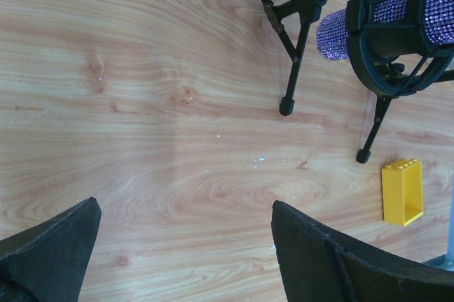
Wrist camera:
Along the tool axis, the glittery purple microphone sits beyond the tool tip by 3 inches.
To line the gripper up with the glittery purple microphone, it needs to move 6 inches right.
